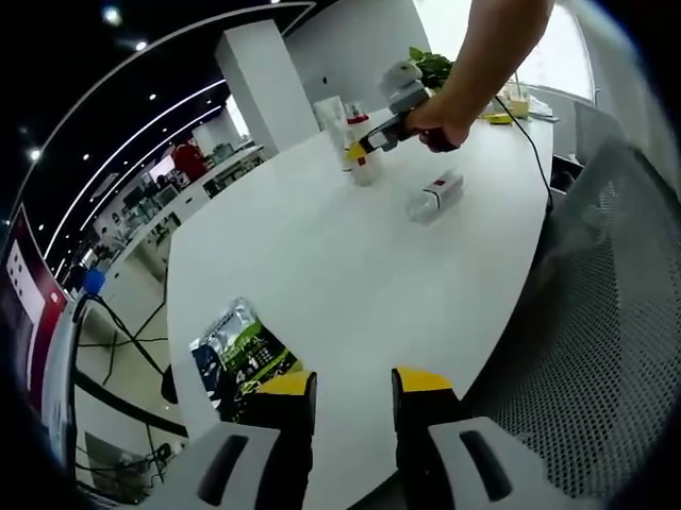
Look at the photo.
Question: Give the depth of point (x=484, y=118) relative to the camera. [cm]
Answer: 59.8

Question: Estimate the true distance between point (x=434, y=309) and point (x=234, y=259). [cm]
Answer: 34.4

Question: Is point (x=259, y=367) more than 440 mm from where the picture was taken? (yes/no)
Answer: No.

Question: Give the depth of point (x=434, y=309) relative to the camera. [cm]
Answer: 19.6

